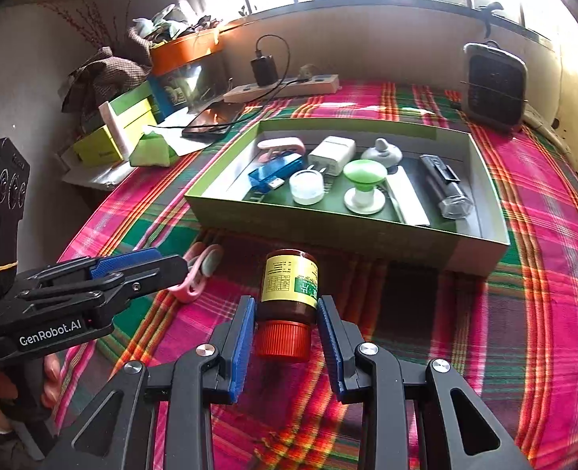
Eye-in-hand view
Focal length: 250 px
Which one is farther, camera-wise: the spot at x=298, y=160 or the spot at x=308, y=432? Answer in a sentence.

My answer is the spot at x=298, y=160.

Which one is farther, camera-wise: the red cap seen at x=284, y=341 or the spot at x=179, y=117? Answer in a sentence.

My answer is the spot at x=179, y=117.

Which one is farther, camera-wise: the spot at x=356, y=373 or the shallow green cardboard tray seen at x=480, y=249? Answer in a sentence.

My answer is the shallow green cardboard tray seen at x=480, y=249.

